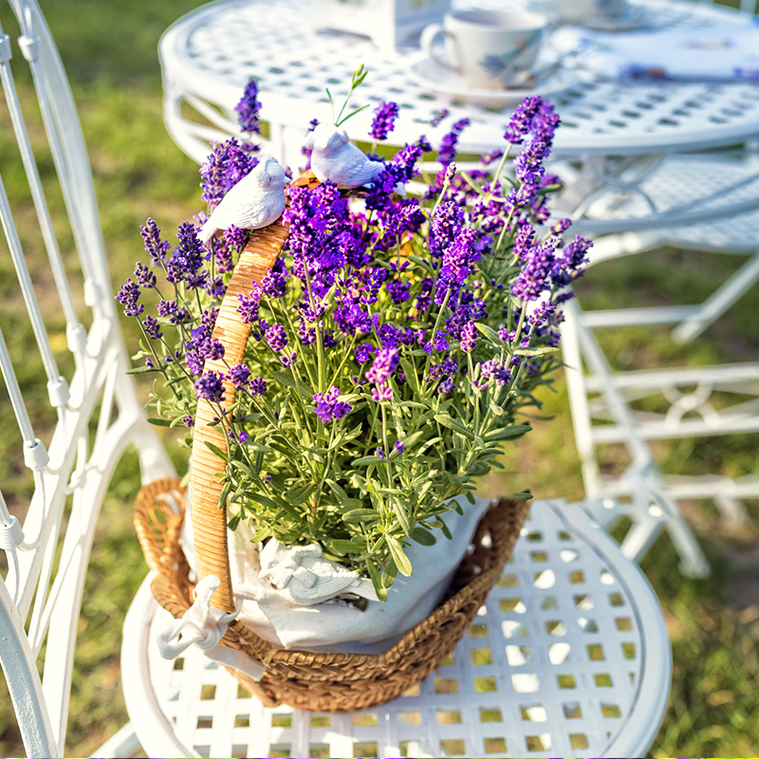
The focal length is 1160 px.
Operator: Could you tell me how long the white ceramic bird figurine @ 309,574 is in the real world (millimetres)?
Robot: Estimated 84 millimetres.
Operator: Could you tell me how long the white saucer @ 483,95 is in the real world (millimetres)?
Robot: Estimated 155 millimetres.
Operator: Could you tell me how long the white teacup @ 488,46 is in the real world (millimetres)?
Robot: Estimated 108 millimetres.
